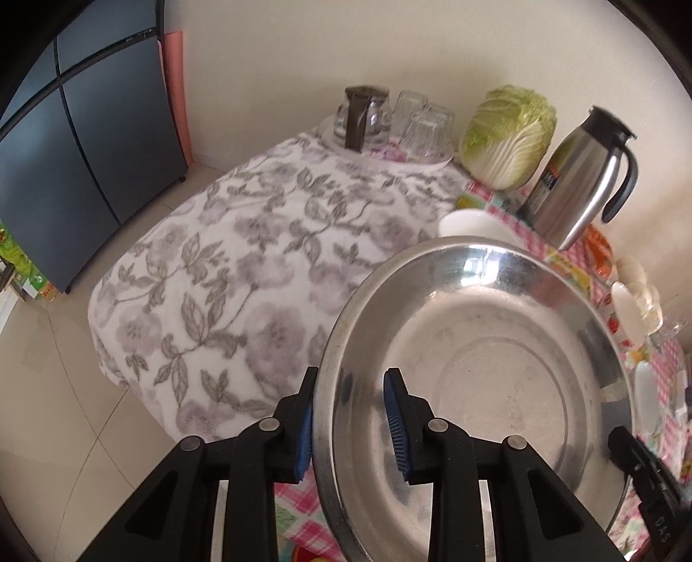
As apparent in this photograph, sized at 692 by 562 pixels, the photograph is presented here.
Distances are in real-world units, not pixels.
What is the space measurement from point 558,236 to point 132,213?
1.454 metres

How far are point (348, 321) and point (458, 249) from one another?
0.085m

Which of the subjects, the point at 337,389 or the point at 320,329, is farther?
the point at 320,329

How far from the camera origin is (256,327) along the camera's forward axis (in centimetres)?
24.0

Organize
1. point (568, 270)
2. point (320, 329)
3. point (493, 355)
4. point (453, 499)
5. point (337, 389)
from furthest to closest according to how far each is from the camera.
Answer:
1. point (568, 270)
2. point (320, 329)
3. point (493, 355)
4. point (337, 389)
5. point (453, 499)

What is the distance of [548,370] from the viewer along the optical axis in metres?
0.149

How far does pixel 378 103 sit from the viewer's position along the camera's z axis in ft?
1.197

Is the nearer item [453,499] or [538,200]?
[453,499]

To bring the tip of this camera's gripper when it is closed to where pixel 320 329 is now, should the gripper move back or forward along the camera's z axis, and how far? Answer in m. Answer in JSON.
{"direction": "forward", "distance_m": 0.116}

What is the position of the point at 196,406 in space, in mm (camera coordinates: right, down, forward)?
(-137, 91, 194)

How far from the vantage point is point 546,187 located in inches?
12.63

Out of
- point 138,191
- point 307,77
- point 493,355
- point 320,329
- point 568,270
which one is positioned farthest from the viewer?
point 138,191

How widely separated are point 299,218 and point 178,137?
1134 millimetres

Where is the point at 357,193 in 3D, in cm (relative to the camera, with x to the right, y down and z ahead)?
(1.1, -15.8, 35.5)

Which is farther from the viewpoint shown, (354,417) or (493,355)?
(493,355)

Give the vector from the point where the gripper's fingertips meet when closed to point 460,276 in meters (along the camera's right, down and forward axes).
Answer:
(0.071, -0.052, 0.030)

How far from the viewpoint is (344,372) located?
0.103m

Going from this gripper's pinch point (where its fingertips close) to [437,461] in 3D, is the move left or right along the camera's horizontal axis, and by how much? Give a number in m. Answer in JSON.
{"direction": "right", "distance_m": 0.025}

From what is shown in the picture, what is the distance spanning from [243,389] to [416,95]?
0.611m

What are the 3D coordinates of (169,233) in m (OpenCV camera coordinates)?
(-0.246, -0.097, 0.291)

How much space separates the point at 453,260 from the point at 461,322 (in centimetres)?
3.9

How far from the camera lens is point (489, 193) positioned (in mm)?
407

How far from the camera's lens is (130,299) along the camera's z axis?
0.238 metres

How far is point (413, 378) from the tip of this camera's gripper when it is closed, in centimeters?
3.5

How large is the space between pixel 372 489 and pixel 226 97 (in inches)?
45.97

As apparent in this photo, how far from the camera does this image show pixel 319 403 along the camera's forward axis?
92mm

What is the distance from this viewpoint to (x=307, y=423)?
8.6cm
